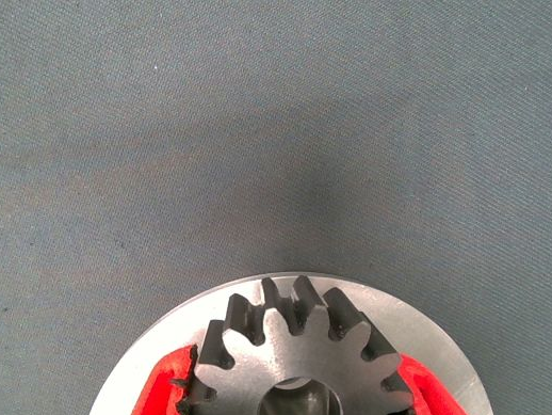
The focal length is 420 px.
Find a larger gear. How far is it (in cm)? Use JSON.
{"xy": [298, 388], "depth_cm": 8.7}
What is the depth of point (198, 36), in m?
0.124
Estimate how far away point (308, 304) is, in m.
0.077
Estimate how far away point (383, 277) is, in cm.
13.9
